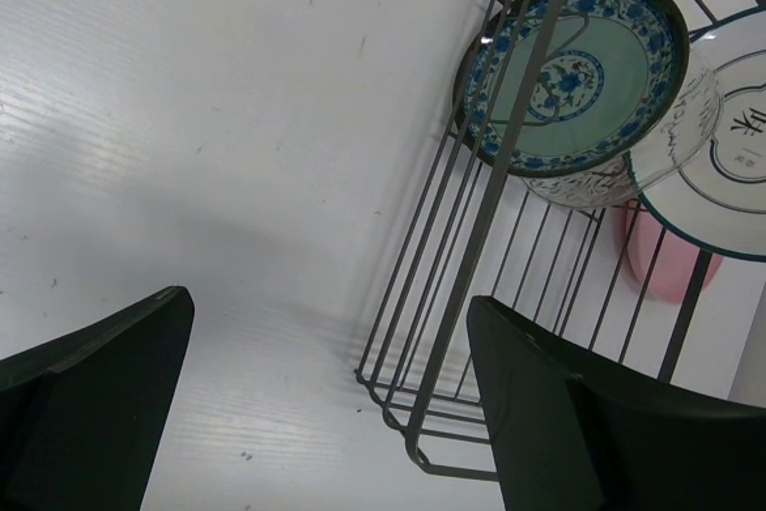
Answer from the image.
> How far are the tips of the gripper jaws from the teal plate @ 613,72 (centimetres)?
29.0 cm
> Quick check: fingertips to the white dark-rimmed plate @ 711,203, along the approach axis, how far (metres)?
0.168 m
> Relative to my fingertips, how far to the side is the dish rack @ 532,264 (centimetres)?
Right 17.5 cm
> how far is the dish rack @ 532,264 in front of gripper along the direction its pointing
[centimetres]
20.5 cm
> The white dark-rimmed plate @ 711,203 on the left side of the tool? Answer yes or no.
No
